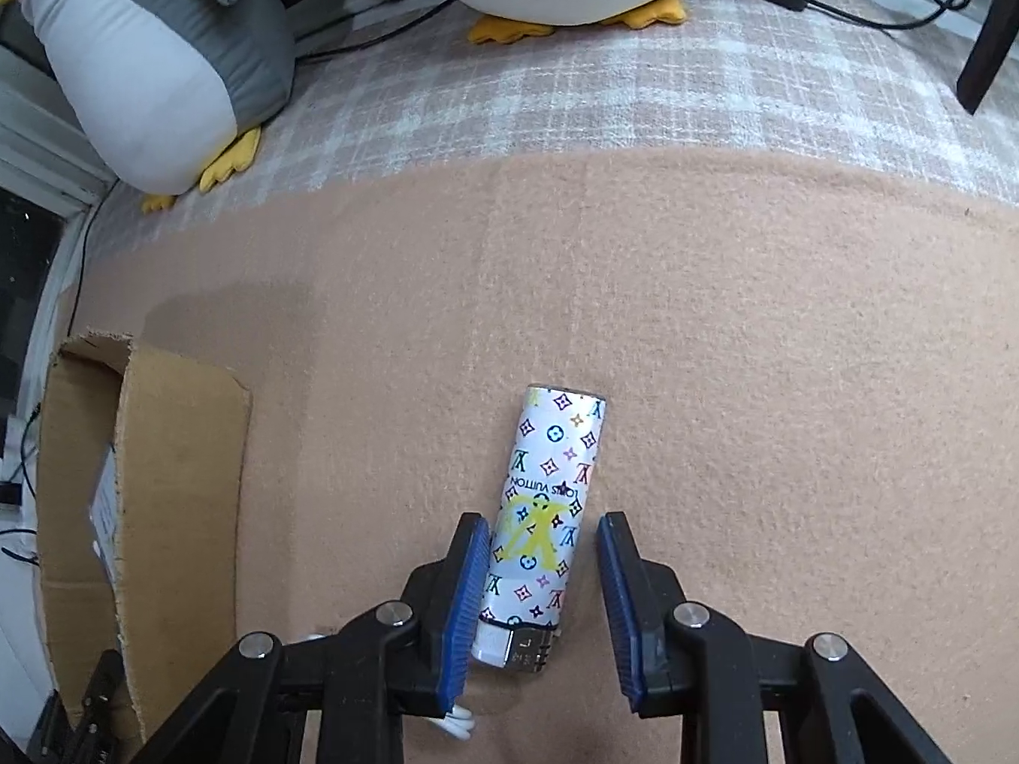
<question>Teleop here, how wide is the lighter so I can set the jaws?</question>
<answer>0.022 m, roughly.</answer>
